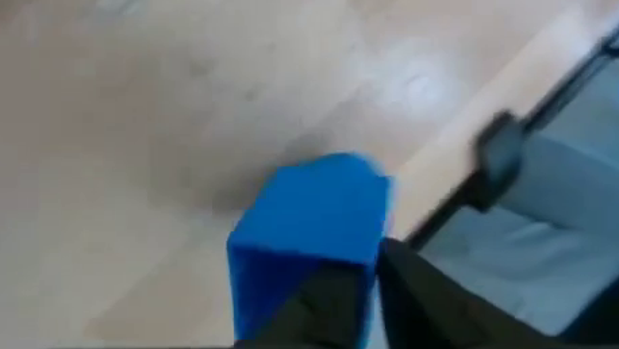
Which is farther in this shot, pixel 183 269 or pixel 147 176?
pixel 183 269

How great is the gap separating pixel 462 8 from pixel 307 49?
0.07m

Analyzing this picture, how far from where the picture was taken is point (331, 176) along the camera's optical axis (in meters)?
0.13

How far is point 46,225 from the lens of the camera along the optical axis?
10.1cm

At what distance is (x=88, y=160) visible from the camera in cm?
9.9

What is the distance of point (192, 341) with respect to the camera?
0.15 metres

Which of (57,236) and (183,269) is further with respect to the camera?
(183,269)

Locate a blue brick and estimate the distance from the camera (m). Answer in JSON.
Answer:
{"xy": [310, 242], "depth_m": 0.094}

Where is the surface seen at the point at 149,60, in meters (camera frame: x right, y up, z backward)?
(-0.035, 0.025, -0.097)

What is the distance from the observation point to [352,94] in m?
0.14

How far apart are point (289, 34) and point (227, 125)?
1.13 inches

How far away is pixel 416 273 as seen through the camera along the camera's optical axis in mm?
82

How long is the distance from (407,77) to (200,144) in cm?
7.5

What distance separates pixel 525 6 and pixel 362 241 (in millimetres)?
132

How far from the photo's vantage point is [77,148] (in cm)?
9.7

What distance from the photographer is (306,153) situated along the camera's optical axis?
5.44 inches

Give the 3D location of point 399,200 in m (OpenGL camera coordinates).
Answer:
(0.038, -0.011, -0.183)
